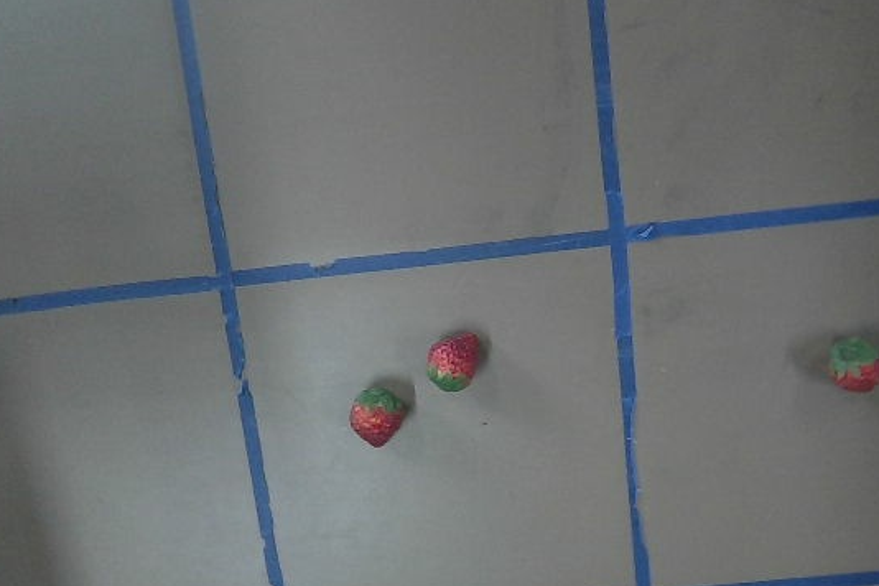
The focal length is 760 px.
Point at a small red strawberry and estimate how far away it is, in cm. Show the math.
Location: (377, 412)
Opposite edges: (360, 435), (391, 394)
Size in the image = √((391 - 360)² + (435 - 394)²) = 51 px
True size ≈ 3.1 cm
Depth = focal length · true size / size in the image = 760 · 3.1 / 51 = 46.2 cm
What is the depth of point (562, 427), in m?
0.484
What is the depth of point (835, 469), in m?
0.482
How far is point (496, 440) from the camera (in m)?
0.488
